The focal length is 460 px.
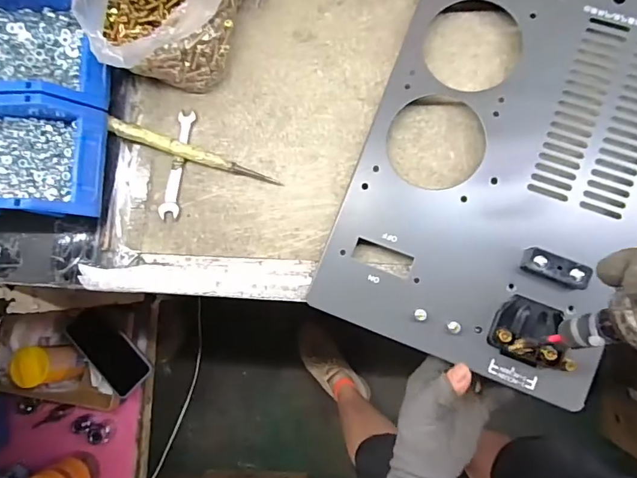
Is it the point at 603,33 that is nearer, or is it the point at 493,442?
the point at 603,33

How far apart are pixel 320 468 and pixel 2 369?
2.596ft

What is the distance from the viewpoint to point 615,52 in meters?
0.418

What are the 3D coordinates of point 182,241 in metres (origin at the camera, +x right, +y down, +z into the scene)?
(-0.139, 0.002, 0.456)

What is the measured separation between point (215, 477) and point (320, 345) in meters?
0.429

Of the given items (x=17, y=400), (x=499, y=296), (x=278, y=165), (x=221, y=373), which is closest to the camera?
(x=499, y=296)

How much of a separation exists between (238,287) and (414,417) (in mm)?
199

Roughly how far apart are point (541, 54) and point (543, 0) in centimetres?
5.1

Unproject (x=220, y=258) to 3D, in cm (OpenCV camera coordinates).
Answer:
(-9.9, 2.0, 45.3)

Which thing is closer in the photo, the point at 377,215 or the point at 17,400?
the point at 377,215

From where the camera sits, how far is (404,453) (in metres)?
0.412

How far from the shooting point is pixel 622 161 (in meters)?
0.408

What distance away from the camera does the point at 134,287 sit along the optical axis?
0.458 meters

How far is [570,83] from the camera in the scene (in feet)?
1.375

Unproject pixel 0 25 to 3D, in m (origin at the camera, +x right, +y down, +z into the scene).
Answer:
(-0.315, -0.212, 0.433)

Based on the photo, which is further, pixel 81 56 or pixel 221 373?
pixel 221 373

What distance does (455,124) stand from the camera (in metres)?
0.442

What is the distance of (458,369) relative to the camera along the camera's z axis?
0.391m

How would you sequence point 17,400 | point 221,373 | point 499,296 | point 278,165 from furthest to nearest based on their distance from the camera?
point 221,373 > point 17,400 > point 278,165 > point 499,296

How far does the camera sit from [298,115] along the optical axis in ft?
1.491

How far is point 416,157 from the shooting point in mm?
443

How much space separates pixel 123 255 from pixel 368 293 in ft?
0.832

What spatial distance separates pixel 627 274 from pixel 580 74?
248 millimetres
